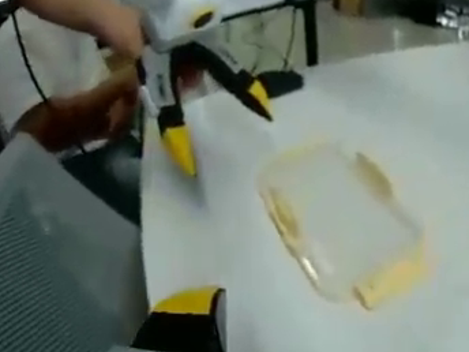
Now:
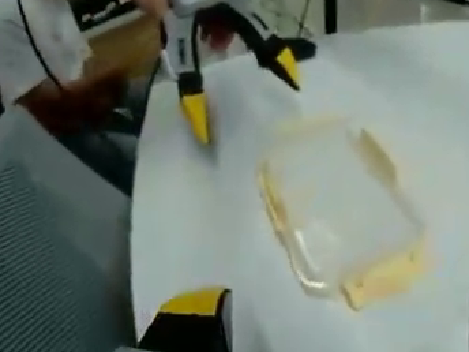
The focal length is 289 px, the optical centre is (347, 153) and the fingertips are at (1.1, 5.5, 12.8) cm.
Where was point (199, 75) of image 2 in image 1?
[180, 109]
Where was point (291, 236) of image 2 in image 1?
[302, 249]
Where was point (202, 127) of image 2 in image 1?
[188, 159]
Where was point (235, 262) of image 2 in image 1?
[250, 275]
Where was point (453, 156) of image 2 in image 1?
[440, 169]
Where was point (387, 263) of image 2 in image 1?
[393, 266]
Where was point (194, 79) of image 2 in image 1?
[175, 113]
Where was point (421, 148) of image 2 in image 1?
[411, 164]
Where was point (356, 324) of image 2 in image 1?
[369, 322]
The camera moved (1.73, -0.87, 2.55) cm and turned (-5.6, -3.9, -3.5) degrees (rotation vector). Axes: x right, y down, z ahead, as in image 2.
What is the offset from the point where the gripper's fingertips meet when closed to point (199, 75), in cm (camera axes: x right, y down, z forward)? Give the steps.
In image 1: (180, 109)
Lens distortion: too large to triangulate
Depth by eye ≈ 24.1 cm
Right of the camera ≈ -14.0 cm
Down from the camera ≈ -7.4 cm
From the fingertips = (right, down, depth) - fingertips = (-14.0, -7.4, 24.1) - (1.1, 5.5, 12.8) = (-15.1, -12.9, 11.3) cm
Would the fingertips close on that exact spot? no
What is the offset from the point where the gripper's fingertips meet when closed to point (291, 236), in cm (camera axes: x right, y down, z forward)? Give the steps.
In image 1: (302, 249)
Lens distortion: small
With the camera's turn undone = (302, 249) rotated by (5.6, 3.9, 3.5) degrees = (318, 216)
Parallax in x = 318 - 291 = 27 px
Pixels from centre = 318 - 347 = -29 px
Depth = (focal length * move right - pixels from centre * move ahead) / parallax = (289 * 1.73 - (-29) * 2.55) / 27 = (499.97 - (-73.95)) / 27 = 573.92 / 27 = 21.3 cm
Right of the camera ≈ -4.4 cm
Down from the camera ≈ 6.4 cm
From the fingertips = (right, down, depth) - fingertips = (-4.4, 6.4, 21.3) - (1.1, 5.5, 12.8) = (-5.5, 0.9, 8.5) cm
Would the fingertips close on that exact spot? no
